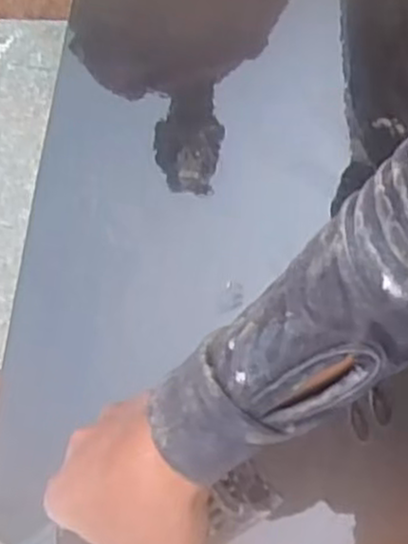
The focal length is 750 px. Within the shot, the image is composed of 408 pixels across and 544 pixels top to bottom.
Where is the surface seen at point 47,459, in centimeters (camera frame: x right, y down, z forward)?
(-10.0, 11.8, 49.9)

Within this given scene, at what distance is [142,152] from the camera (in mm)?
541

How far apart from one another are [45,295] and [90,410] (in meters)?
0.081

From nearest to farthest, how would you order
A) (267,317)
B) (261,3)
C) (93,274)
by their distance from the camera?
(267,317) → (93,274) → (261,3)

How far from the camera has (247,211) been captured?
1.760 ft

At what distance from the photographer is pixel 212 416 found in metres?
0.305

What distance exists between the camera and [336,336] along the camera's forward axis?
0.950ft

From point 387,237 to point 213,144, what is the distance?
11.19 inches

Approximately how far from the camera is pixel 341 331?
0.289 metres

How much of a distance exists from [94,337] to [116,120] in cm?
15.8

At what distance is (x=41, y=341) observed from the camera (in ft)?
1.676

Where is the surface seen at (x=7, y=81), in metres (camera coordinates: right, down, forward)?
(-0.170, -0.164, 0.628)

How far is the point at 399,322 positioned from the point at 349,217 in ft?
0.144

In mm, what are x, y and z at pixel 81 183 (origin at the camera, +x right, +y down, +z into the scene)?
(-87, -63, 529)

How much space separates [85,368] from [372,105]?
280mm

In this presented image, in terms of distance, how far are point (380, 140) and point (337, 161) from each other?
0.037m

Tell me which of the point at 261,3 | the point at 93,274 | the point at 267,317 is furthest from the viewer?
the point at 261,3

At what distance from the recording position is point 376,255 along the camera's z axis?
28.2cm

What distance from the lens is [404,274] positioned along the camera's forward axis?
278 millimetres

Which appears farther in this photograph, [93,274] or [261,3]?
[261,3]

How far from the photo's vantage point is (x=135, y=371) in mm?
514
